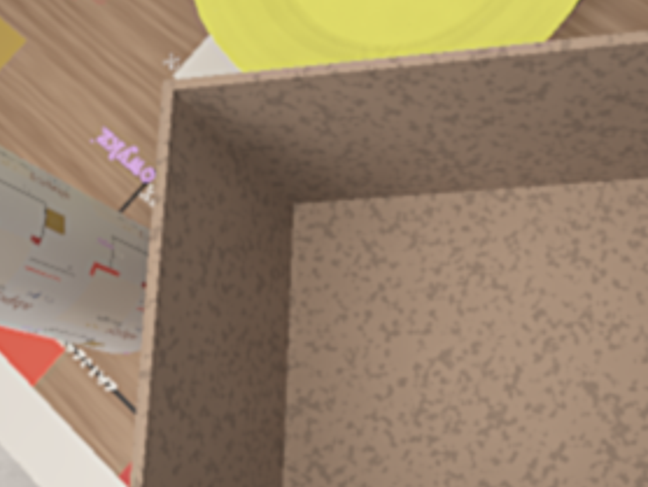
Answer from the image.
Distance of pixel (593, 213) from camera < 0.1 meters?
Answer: no
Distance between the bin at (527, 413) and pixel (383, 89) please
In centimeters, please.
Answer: Estimated: 12.2 centimeters.
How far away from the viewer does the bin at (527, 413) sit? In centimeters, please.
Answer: Roughly 22.8 centimeters from the viewpoint.
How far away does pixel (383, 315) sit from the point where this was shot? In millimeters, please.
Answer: Maybe 260 millimeters.
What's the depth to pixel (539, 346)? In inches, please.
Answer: I'd estimate 9.2 inches.
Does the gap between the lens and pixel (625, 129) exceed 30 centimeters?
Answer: no
